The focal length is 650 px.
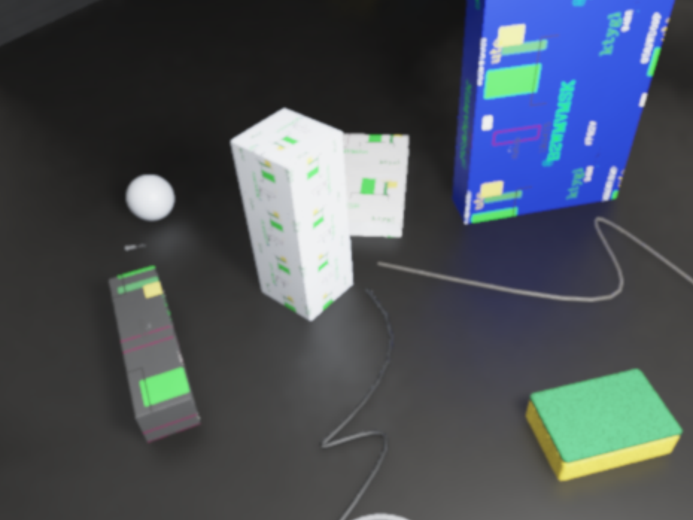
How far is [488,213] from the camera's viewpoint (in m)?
0.807

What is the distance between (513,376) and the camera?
63.4 centimetres

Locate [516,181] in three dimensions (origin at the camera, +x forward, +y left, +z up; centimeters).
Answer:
(78.0, -20.6, 9.5)

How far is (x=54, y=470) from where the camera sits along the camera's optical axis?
0.587m

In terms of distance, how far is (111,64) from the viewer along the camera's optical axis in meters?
1.190

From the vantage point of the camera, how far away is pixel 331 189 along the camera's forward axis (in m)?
0.633

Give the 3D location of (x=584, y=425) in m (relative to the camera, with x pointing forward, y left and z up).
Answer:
(0.550, -0.207, -0.144)

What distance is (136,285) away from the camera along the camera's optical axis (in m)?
0.700

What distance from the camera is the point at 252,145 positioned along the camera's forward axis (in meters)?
0.599

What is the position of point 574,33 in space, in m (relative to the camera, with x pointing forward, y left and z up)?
(0.665, -0.235, 0.232)

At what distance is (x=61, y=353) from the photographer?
689mm

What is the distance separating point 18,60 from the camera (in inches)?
48.11
